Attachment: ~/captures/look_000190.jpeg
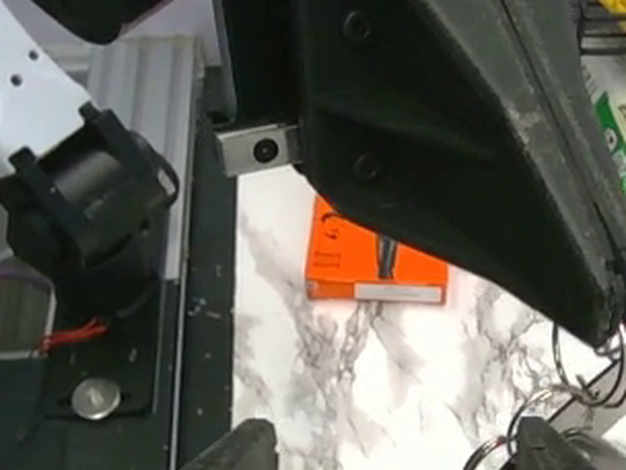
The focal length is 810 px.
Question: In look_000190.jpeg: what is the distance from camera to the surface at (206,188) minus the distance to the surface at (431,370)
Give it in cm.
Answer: ~12.8 centimetres.

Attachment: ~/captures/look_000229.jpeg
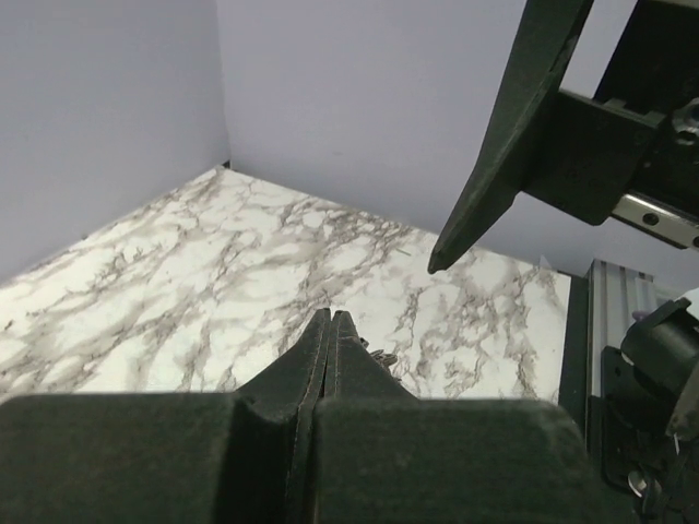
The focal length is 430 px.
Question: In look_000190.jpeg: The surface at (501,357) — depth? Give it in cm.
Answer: ~53.8 centimetres.

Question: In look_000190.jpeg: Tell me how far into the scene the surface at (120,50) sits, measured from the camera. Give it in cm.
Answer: ~78.0 centimetres.

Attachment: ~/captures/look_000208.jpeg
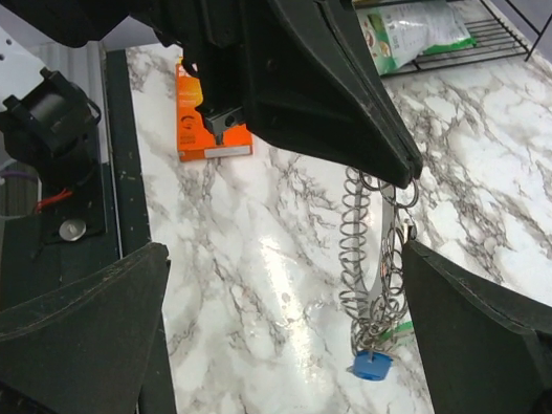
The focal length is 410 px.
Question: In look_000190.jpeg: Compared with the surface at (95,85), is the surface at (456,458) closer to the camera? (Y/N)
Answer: Y.

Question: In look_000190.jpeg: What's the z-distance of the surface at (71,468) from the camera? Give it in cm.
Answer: ~50.6 centimetres.

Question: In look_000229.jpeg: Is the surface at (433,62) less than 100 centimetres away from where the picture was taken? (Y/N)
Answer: Y.

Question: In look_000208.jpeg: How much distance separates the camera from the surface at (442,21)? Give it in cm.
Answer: ~58.8 centimetres.

